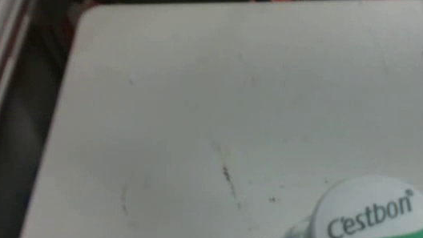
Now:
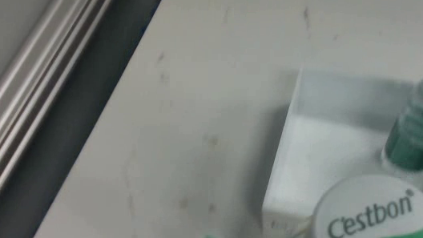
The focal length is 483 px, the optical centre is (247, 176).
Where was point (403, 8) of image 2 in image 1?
[343, 145]
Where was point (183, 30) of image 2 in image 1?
out of view
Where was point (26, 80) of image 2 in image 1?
out of view
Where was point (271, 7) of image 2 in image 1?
[180, 180]
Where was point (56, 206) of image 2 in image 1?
out of view
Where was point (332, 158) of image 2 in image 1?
out of view
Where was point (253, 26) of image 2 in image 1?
[163, 214]
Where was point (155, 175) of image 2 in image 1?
out of view
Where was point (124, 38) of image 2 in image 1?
[3, 223]
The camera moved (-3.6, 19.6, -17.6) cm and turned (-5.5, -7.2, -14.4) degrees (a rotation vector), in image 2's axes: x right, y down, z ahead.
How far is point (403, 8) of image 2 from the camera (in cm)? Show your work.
Match in image 1: (343, 145)
Lens distortion: small
With the camera's turn undone = (343, 145) rotated by (5.5, 7.2, 14.4) degrees = (420, 130)
Parallax in y = 130 - 8 = 122 px
Pixels from centre = 130 - 176 = -46 px
Depth = (focal length · move down - pixels from centre · move ahead) / parallax = (483 · 19.6 - (-46) · (-17.6)) / 122 = (9466.8 - 809.6) / 122 = 8657.2 / 122 = 71.0 cm
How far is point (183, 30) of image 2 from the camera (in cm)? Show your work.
Match in image 1: out of view, so can't triangulate
Estimated depth ≈ 72.3 cm
